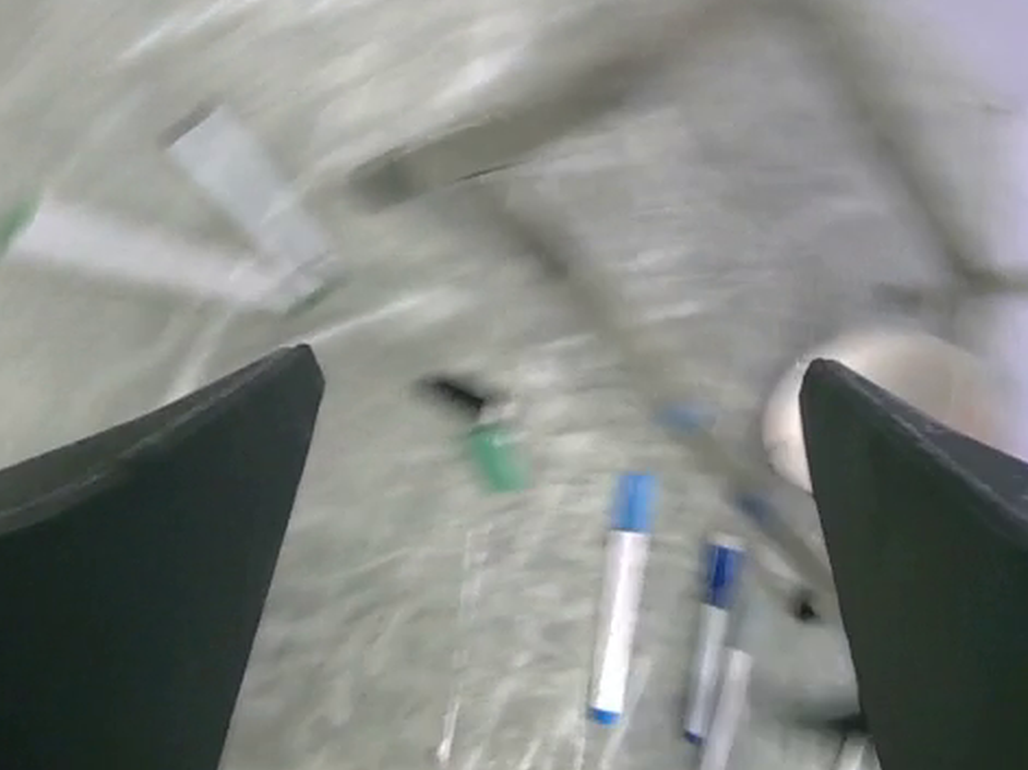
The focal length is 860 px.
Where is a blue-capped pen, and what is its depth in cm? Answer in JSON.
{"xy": [721, 550], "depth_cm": 49.4}
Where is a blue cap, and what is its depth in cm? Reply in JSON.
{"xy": [634, 485], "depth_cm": 46.1}
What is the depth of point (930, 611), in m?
0.092
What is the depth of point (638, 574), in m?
0.454
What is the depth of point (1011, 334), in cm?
87.6
